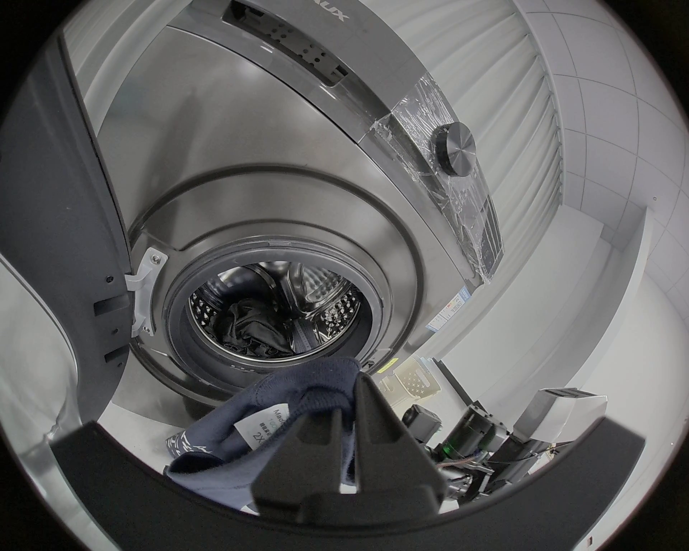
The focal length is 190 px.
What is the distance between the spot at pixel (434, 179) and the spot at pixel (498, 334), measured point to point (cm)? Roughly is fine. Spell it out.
Two hundred fifty-seven centimetres
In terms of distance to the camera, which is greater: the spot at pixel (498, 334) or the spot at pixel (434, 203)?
The spot at pixel (498, 334)
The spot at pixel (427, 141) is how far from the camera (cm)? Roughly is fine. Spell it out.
Fourteen centimetres
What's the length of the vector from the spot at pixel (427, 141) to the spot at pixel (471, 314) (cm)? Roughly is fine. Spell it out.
Two hundred twenty-two centimetres
